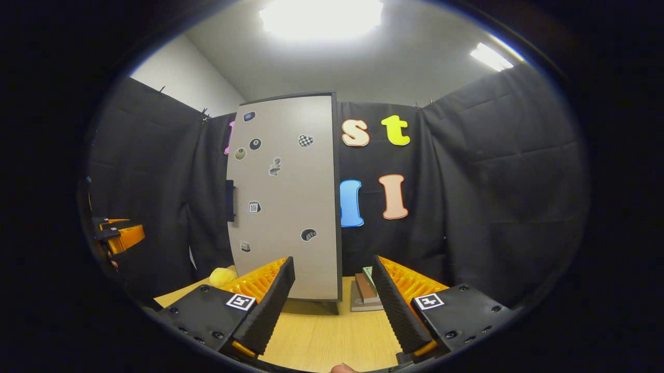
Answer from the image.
The estimated depth of the spot at x=245, y=77 from the camera is 1500 mm.
A string stretched from the tall grey cabinet door @ x=285, y=197 to the spot at x=202, y=161 would measure 980 mm.
From the viewpoint of this photo, the tall grey cabinet door @ x=285, y=197 is 297 mm away.
